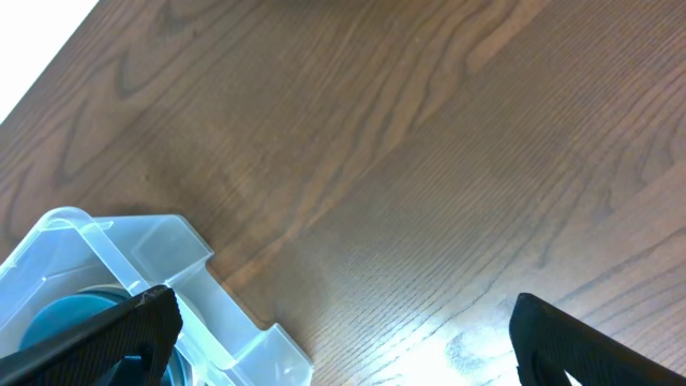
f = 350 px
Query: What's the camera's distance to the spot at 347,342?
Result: 14.5 inches
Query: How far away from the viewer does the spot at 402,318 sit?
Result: 14.0 inches
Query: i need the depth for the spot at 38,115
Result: 16.4 inches
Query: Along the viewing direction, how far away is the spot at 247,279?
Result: 15.1 inches
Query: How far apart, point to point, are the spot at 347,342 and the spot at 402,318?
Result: 2.5 inches
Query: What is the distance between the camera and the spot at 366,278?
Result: 14.2 inches
